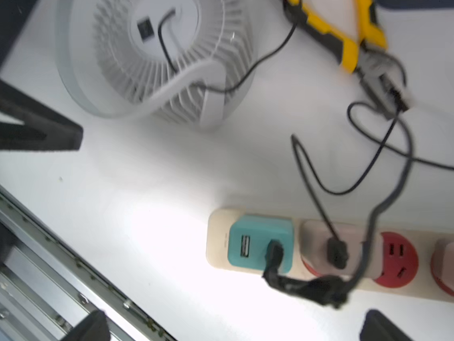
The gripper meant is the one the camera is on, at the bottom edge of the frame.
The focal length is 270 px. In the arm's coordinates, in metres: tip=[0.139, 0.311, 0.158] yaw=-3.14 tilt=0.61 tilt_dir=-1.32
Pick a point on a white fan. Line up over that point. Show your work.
White fan: pixel (155, 31)
Where the gripper would land: (255, 272)
Offset right in the picture ≈ -0.077 m
Offset up in the picture ≈ 0.160 m
Picture right, in the arm's axes = (cos(yaw), sin(yaw)) = (cos(-3.14), sin(-3.14)) = (-1.000, -0.002)
Picture up, in the arm's axes = (-sin(yaw), cos(yaw)) = (0.002, -1.000)
Move = offset right × picture right + offset up × picture up = -0.077 × (-1.000, -0.002) + 0.160 × (0.002, -1.000) = (0.077, -0.160) m
Target = tip + move = (0.139, 0.311) + (0.077, -0.160) = (0.216, 0.151) m
Distance to move = √(0.077² + (-0.160)²) = 0.178 m
Lined up before the move (within 0.02 m)? 0.178 ≥ 0.02, so no
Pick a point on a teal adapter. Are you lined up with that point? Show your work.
Teal adapter: pixel (261, 244)
Where the gripper would land: (255, 272)
Offset right in the picture ≈ 0.004 m
Offset up in the picture ≈ 0.017 m
Picture right, in the arm's axes = (cos(yaw), sin(yaw)) = (cos(-3.14), sin(-3.14)) = (-1.000, -0.002)
Picture up, in the arm's axes = (-sin(yaw), cos(yaw)) = (0.002, -1.000)
Move = offset right × picture right + offset up × picture up = 0.004 × (-1.000, -0.002) + 0.017 × (0.002, -1.000) = (-0.004, -0.017) m
Target = tip + move = (0.139, 0.311) + (-0.004, -0.017) = (0.135, 0.294) m
Distance to move = √((-0.004)² + (-0.017)²) = 0.017 m
Lined up (within 0.02 m)? 0.017 < 0.02, so yes
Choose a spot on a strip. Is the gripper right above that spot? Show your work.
Strip: pixel (396, 261)
Where the gripper would land: (255, 272)
Offset right in the picture ≈ 0.097 m
Offset up in the picture ≈ 0.003 m
Picture right, in the arm's axes = (cos(yaw), sin(yaw)) = (cos(-3.14), sin(-3.14)) = (-1.000, -0.002)
Picture up, in the arm's axes = (-sin(yaw), cos(yaw)) = (0.002, -1.000)
Move = offset right × picture right + offset up × picture up = 0.097 × (-1.000, -0.002) + 0.003 × (0.002, -1.000) = (-0.097, -0.003) m
Target = tip + move = (0.139, 0.311) + (-0.097, -0.003) = (0.042, 0.308) m
Distance to move = √((-0.097)² + (-0.003)²) = 0.097 m
Lined up (within 0.02 m)? 0.097 ≥ 0.02, so no
